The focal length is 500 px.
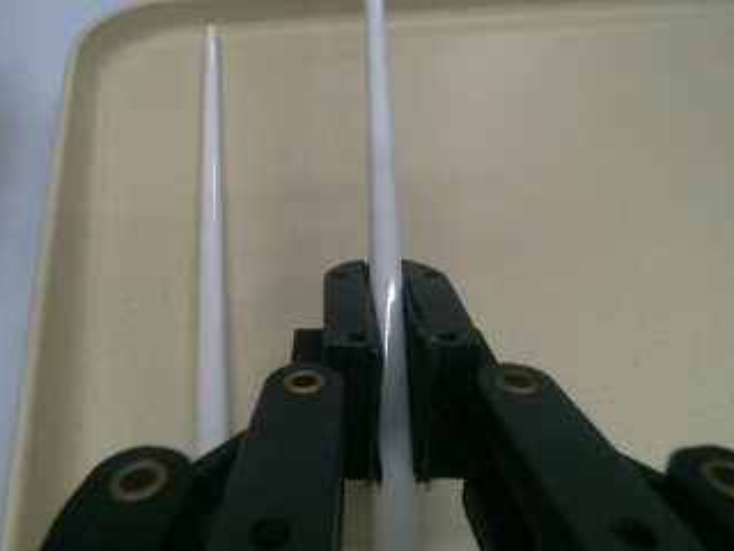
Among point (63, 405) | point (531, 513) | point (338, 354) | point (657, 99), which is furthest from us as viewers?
point (657, 99)

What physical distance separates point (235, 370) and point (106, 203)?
63 millimetres

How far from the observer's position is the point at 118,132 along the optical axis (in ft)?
0.491

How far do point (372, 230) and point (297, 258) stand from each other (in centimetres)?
3.4

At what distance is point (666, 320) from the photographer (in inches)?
5.32

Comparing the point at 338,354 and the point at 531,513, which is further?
the point at 338,354

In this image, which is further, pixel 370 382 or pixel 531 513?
pixel 370 382

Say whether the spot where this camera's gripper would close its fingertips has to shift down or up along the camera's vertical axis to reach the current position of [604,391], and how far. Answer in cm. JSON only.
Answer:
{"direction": "down", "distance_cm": 2.0}

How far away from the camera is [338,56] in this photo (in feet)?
0.612

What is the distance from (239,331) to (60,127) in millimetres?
80

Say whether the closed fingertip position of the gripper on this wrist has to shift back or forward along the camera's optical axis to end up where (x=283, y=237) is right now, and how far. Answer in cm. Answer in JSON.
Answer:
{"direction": "forward", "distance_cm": 2.1}

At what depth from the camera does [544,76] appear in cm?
19.4

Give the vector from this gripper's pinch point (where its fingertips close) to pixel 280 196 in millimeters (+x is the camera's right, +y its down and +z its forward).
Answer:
(-26, -30, 29)

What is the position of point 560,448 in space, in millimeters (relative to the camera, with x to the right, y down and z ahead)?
(22, 20, 59)

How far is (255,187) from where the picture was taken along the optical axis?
0.471ft

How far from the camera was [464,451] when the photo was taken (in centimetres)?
7.8

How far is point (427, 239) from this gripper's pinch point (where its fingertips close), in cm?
3.5

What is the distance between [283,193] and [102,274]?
5.3cm

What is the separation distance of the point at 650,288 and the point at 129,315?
136mm

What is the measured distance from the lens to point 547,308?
5.21 inches

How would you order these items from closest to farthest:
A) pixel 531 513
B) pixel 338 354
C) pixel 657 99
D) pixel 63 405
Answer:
pixel 531 513 < pixel 338 354 < pixel 63 405 < pixel 657 99

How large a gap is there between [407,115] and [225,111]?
61 millimetres

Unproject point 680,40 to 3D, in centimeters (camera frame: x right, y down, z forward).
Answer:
(13.4, -10.1, 22.2)

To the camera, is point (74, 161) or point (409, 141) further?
point (409, 141)

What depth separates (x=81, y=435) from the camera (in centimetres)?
9.8

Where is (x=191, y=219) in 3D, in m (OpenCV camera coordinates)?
(-0.049, -0.016, 0.134)

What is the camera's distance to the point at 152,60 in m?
0.172
